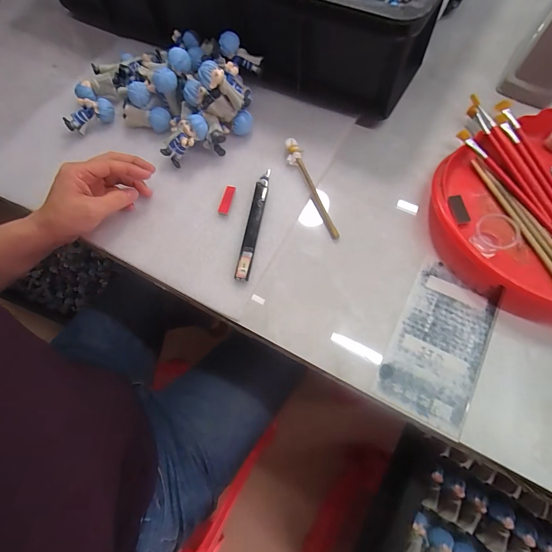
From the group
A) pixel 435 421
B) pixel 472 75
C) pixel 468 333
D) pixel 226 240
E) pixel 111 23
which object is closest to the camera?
pixel 435 421

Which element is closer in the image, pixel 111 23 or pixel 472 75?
pixel 472 75

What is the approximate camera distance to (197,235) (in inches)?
14.20

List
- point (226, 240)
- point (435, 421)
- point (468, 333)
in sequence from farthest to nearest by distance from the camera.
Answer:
point (226, 240) → point (468, 333) → point (435, 421)

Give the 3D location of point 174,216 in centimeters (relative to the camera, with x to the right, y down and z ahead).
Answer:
(-11.8, -7.0, 37.3)

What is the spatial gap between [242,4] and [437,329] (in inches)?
16.24

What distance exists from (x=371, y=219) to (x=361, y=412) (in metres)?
0.767

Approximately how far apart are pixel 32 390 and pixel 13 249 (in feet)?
0.483

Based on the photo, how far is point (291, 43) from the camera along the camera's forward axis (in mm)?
378

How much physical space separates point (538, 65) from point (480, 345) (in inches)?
13.81

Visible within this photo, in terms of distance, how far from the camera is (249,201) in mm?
371

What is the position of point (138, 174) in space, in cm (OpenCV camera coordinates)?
(-15.1, -11.2, 35.2)

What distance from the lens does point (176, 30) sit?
0.440 m

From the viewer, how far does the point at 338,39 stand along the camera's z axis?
34.5 cm

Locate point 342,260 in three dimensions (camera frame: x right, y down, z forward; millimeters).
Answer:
(72, -17, 343)

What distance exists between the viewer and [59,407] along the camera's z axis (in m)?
0.287

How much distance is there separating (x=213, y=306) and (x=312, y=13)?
1.046 feet

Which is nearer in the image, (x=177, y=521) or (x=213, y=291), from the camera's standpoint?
(x=213, y=291)

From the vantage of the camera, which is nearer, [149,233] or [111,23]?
[149,233]

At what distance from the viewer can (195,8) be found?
0.401 meters

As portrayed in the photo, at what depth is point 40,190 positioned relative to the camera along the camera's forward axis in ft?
1.486

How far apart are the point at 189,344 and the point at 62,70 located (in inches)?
30.49

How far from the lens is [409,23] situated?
11.81 inches
